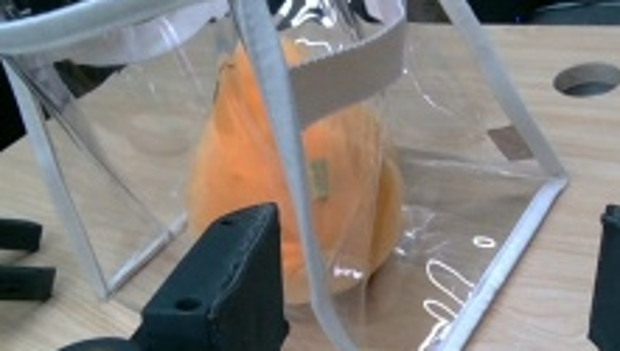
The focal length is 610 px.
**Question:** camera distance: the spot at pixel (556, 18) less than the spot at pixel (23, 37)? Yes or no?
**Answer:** No.

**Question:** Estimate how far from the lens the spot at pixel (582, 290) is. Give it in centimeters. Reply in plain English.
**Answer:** I'd estimate 29.1 cm.

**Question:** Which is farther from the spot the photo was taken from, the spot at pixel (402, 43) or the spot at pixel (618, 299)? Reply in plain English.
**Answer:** The spot at pixel (402, 43), I'd say.

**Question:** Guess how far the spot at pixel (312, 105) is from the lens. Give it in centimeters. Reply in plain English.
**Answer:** I'd say 21.5 cm.

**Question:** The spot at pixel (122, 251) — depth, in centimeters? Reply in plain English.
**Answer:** Around 45.9 cm.

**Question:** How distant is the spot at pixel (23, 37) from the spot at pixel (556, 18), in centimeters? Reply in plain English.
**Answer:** 195.6 cm or so.

